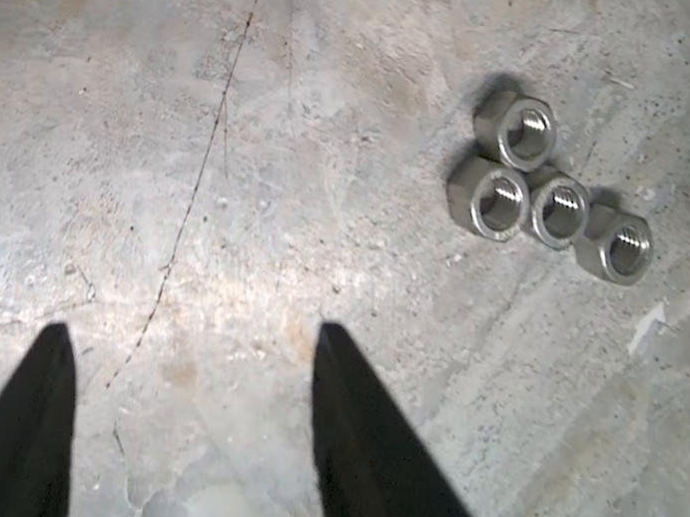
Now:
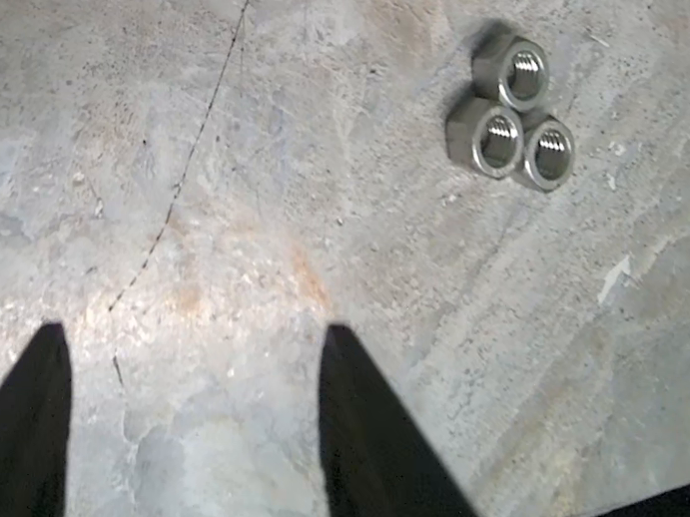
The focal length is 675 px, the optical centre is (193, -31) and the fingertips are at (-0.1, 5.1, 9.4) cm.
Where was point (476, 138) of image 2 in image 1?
[475, 203]
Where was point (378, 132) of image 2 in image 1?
[374, 198]
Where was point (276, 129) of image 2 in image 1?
[264, 205]
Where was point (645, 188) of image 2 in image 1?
[681, 231]
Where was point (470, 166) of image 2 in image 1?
[472, 229]
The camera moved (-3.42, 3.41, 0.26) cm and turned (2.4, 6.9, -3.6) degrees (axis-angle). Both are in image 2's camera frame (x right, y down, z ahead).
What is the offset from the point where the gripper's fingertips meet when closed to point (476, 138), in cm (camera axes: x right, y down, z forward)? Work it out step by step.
In image 1: (475, 203)
Lens distortion: small
Without the rotation = (475, 203) rotated by (-2.4, -6.9, 3.6) degrees = (372, 239)
Parallax in x = 372 - 476 = -104 px
Pixels from centre = 372 - 193 = 179 px
Depth = (focal length * move right - pixels from centre * move ahead) / parallax = (675 * (-3.42) - 179 * 0.26) / (-104) = (-2308.5 - 46.54) / (-104) = -2355.04 / (-104) = 22.6 cm
Right of the camera ~ 9.5 cm
Down from the camera ~ 5.3 cm
Offset = (right, down, depth) - fingertips = (9.5, 5.3, 22.6) - (-0.1, 5.1, 9.4) = (9.6, 0.2, 13.2) cm
If I closed now, would that point be between the fingertips? no
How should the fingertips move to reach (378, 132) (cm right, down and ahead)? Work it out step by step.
In image 1: (374, 198)
Lens distortion: small
Without the rotation = (374, 198) rotated by (-2.4, -6.9, 3.6) degrees = (276, 233)
Parallax in x = 276 - 378 = -102 px
Pixels from centre = 276 - 193 = 83 px
Depth = (focal length * move right - pixels from centre * move ahead) / parallax = (675 * (-3.42) - 83 * 0.26) / (-102) = (-2308.5 - 21.58) / (-102) = -2330.08 / (-102) = 22.8 cm
Right of the camera ~ 6.3 cm
Down from the camera ~ 5.1 cm
Offset = (right, down, depth) - fingertips = (6.3, 5.1, 22.8) - (-0.1, 5.1, 9.4) = (6.4, 0.0, 13.4) cm
If I closed now, would that point be between the fingertips? no
